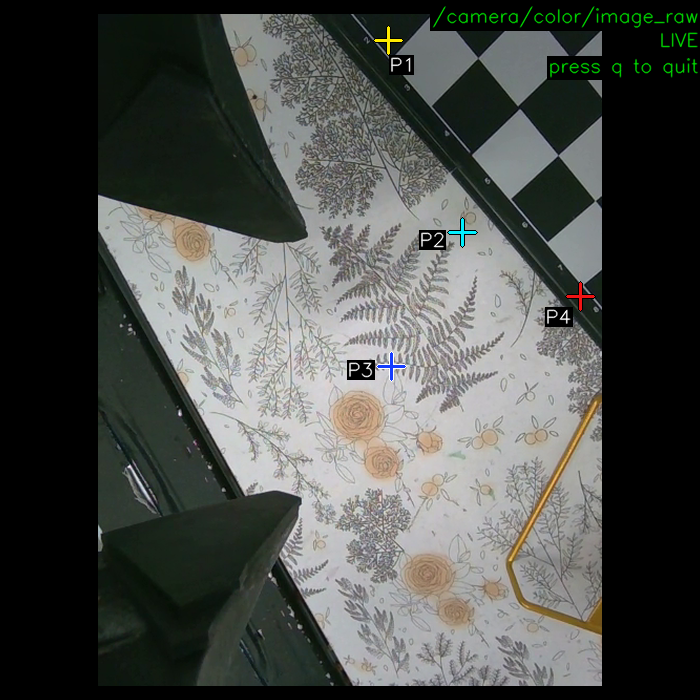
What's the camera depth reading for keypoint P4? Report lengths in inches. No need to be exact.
11

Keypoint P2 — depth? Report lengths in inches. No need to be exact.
12

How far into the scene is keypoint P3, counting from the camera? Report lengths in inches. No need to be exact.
13

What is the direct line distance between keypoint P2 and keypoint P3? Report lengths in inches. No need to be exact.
4

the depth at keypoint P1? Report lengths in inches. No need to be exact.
11

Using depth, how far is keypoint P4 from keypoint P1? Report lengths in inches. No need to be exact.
8

